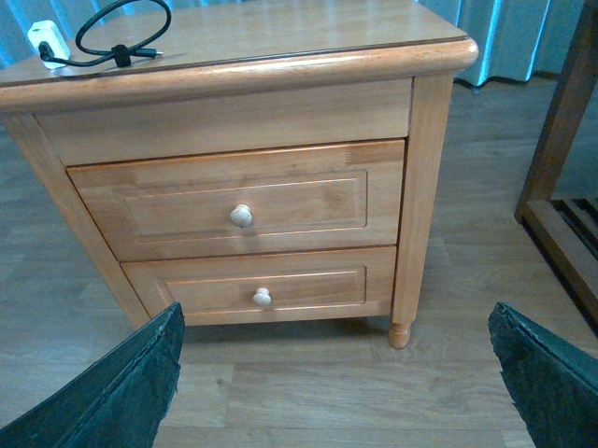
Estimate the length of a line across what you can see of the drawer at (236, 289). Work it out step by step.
Actual size ≈ 36.7 cm
Edges: (139, 295), (393, 280)
Size in pixels = sqrt((393 - 139)^2 + (295 - 280)^2) = 254 px
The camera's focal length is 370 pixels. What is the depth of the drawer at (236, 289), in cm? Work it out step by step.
Depth = focal length * actual size / size in pixels = 370 * 36.7 / 254 = 53.5 cm
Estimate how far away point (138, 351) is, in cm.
7.9
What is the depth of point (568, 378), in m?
0.072
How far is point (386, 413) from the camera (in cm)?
55.9
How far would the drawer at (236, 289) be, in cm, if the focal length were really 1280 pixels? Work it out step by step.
Depth = focal length * actual size / size in pixels = 1280 * 36.7 / 254 = 184.9 cm
